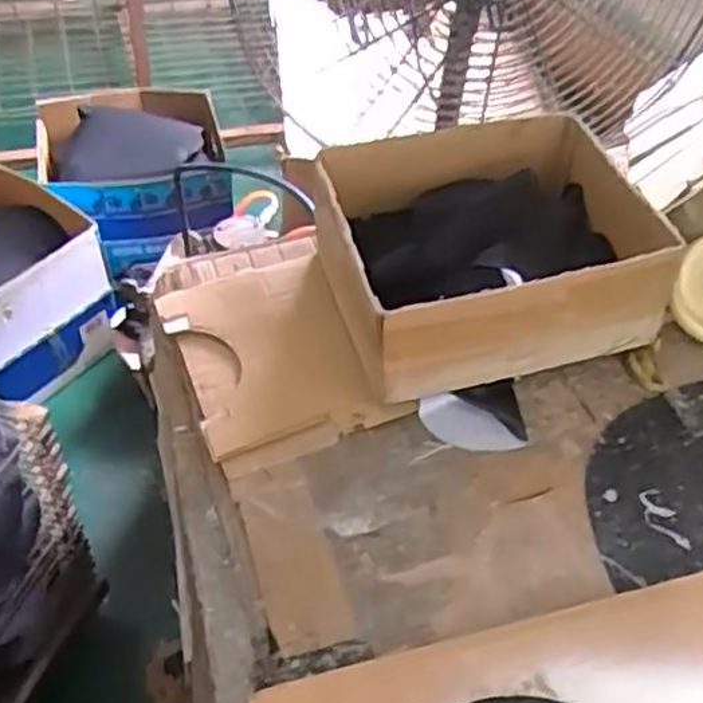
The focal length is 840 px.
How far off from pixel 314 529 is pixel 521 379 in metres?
0.273

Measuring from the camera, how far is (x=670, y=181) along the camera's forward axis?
42.00 inches

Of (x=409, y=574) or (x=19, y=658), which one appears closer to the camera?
(x=409, y=574)

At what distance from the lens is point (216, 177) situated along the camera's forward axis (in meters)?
2.052

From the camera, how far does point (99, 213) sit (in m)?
2.079

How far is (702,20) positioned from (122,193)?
136.4 centimetres

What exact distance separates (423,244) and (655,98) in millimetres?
563

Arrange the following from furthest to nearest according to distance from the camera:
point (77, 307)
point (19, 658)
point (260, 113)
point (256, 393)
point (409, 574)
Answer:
point (260, 113) → point (77, 307) → point (19, 658) → point (256, 393) → point (409, 574)

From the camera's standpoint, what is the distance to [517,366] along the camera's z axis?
2.888 feet

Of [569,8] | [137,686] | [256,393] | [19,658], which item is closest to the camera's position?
[256,393]

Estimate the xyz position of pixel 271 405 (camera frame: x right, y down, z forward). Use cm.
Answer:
(-8.4, 5.7, 89.0)

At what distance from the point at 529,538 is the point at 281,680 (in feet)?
0.862

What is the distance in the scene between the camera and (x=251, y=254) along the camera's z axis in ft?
3.511

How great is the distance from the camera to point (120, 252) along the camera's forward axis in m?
2.132

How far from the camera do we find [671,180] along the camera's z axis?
1068 millimetres

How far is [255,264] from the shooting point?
1.046 metres

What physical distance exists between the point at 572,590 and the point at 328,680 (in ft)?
0.763

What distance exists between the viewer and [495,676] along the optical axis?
70.1 cm

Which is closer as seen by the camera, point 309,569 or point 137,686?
point 309,569

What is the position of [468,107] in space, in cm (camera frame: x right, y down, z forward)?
(17.7, -36.7, 126.4)

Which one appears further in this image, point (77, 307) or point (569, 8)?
point (77, 307)

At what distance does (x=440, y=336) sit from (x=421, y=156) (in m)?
0.295

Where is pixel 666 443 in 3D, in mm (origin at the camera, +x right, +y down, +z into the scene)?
(327, 95, 866)
